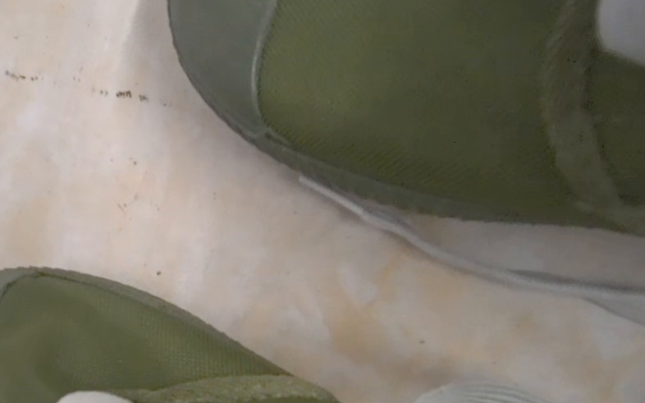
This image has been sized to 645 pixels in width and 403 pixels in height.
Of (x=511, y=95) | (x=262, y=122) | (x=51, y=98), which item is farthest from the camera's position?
(x=51, y=98)

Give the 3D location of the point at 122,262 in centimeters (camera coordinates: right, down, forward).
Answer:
(-6.4, 1.7, 17.2)

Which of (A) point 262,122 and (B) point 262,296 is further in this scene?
(B) point 262,296

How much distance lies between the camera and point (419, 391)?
0.150 metres

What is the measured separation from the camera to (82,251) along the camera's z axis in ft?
0.575

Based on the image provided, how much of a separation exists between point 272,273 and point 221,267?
0.016 m

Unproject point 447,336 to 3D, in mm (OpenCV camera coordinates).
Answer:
(30, 33, 152)

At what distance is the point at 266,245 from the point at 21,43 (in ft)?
0.393

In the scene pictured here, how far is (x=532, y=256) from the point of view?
153 millimetres

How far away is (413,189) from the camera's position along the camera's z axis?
0.133m

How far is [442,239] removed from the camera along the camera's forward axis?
15.7cm

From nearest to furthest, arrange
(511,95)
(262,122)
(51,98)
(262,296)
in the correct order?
(511,95) < (262,122) < (262,296) < (51,98)

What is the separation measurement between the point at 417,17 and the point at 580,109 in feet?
0.110

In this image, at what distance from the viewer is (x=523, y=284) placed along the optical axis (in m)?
0.150

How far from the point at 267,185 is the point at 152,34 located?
0.064 metres

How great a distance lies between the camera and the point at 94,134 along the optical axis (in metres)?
0.183

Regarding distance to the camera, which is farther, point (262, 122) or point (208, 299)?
point (208, 299)

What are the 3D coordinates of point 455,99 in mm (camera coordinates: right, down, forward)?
(23, -16, 120)

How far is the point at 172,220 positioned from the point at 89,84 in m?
0.057

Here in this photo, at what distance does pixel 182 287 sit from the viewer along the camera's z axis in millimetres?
167

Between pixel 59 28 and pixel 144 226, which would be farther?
pixel 59 28

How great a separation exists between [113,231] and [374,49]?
9.7 centimetres

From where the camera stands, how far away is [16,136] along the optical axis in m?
0.190
